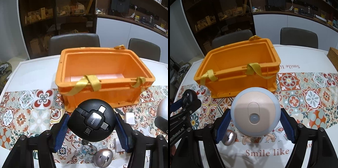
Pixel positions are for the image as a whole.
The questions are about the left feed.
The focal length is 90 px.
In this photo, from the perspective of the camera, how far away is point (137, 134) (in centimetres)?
6.2

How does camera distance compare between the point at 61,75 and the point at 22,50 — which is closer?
the point at 61,75

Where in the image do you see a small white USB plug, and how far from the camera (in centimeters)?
[116,144], 20.9 centimeters

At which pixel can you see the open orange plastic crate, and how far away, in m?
(105, 86), 0.219 m

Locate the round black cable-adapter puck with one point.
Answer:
[91, 121]

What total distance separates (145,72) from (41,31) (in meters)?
1.497

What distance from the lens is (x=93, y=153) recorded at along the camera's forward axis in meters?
0.208

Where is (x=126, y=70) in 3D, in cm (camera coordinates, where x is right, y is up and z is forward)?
(19.4, 6.3, 37.5)

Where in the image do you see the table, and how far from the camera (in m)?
[33,71], 0.476 m

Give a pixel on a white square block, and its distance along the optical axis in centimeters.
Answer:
(130, 118), 26.1 centimeters

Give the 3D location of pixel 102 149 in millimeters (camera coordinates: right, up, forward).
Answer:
(48, -185, 199)

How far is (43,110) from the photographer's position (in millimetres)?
312

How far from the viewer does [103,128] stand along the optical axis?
0.089 metres

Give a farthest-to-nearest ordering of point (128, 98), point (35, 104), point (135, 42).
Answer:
point (135, 42), point (35, 104), point (128, 98)

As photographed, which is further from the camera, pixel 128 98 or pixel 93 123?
pixel 128 98

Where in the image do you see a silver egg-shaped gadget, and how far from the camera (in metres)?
[103, 158], 0.176 metres

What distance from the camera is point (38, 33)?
0.998 meters

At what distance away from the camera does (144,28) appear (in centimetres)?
75.6

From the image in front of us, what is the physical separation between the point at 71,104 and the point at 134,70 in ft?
0.888

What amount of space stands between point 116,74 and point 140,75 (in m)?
0.149

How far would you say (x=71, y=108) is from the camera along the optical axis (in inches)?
11.72

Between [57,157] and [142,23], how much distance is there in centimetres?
156.4

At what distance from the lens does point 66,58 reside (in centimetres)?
31.3
